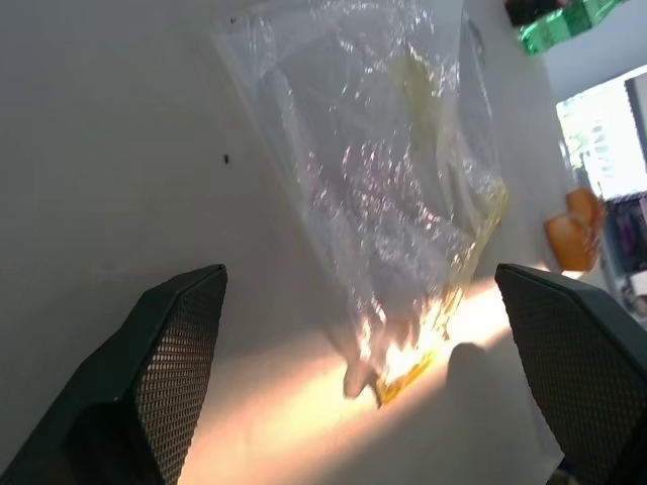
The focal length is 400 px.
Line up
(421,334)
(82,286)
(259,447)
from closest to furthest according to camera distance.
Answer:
(82,286) → (259,447) → (421,334)

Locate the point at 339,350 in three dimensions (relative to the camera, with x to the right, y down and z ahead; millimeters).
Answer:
(6, 37, 145)

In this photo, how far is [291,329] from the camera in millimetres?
129

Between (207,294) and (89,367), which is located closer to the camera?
(89,367)

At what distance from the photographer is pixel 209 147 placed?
0.376 feet

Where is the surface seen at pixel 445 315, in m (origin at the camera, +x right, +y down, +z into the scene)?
(0.064, 0.037, 0.212)

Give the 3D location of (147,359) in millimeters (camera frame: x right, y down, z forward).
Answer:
(-27, 17, 61)

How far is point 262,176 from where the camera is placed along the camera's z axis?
4.92 inches

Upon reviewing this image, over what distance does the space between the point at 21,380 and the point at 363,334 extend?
10.9 cm

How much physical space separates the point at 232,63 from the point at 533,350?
0.115 meters

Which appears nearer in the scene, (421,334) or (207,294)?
(207,294)

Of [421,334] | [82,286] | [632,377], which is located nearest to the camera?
[632,377]

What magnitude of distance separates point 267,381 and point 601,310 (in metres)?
0.086

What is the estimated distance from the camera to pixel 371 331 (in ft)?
0.526

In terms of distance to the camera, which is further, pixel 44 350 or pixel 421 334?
pixel 421 334

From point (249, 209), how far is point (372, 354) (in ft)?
0.255

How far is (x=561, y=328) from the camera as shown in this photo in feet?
0.243

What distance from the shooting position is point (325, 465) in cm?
12.8

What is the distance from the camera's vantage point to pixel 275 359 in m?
0.122

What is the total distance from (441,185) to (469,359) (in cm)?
10.0

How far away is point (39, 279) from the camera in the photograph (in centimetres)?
8.0

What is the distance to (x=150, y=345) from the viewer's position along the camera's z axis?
0.063m
